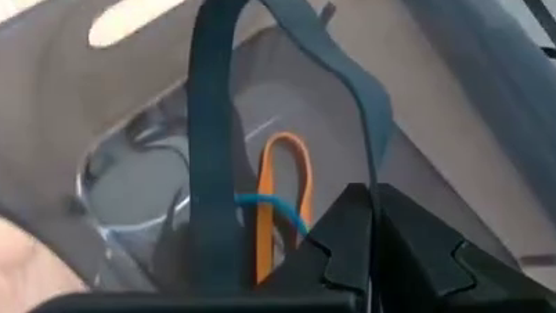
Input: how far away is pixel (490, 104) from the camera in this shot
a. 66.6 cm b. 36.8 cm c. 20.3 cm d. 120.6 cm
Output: c
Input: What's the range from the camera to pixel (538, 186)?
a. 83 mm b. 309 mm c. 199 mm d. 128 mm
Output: c
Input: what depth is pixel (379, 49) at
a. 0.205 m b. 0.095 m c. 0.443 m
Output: a
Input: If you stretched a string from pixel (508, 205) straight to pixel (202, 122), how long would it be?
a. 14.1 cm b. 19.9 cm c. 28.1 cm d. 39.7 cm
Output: a
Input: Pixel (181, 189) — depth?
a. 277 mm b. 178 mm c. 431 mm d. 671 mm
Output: b
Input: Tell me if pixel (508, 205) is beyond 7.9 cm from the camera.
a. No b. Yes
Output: b
